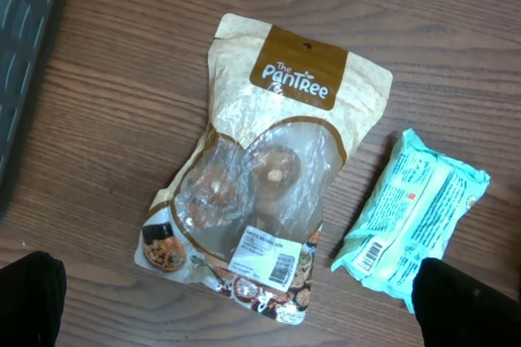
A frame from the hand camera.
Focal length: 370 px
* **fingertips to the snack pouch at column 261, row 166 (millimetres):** 189
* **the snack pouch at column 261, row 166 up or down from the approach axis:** down
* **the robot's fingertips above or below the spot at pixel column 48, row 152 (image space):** below
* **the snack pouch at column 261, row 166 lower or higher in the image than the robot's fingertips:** higher
